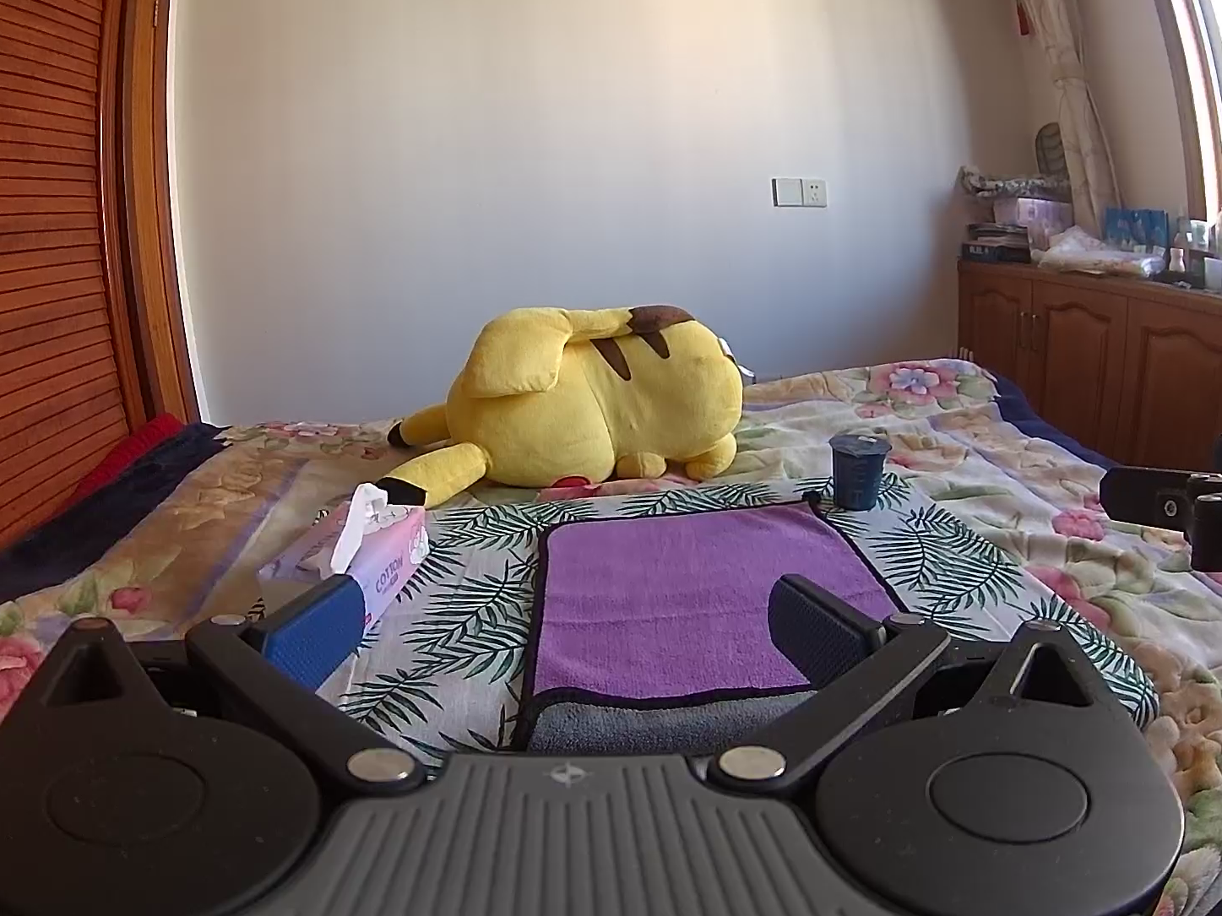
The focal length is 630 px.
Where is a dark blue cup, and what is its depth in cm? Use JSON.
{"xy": [858, 457], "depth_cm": 59.3}
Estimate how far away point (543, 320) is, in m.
0.786
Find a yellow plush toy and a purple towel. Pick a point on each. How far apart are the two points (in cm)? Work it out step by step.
Yellow plush toy: at (553, 396), depth ~ 76.1 cm
Purple towel: at (656, 606), depth ~ 47.1 cm
Offset in the image plane ~ 19.9 cm
Depth offset = 76.1 - 47.1 = 29.0 cm
Total distance = sqrt(offset in the image plane**2 + depth offset**2) = sqrt(19.9**2 + 29.0**2) = 35.2 cm
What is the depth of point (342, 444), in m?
0.972
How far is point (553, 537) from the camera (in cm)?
60.4
